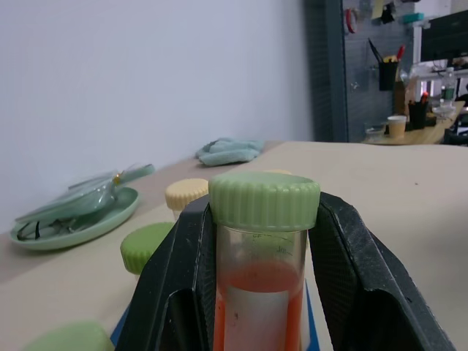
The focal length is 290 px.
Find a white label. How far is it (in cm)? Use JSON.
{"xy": [256, 322], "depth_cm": 8.6}
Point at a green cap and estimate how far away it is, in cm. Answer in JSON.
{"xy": [257, 201], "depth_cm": 7.3}
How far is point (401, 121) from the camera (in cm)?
121.0
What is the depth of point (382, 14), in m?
1.275
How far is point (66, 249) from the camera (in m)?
0.404
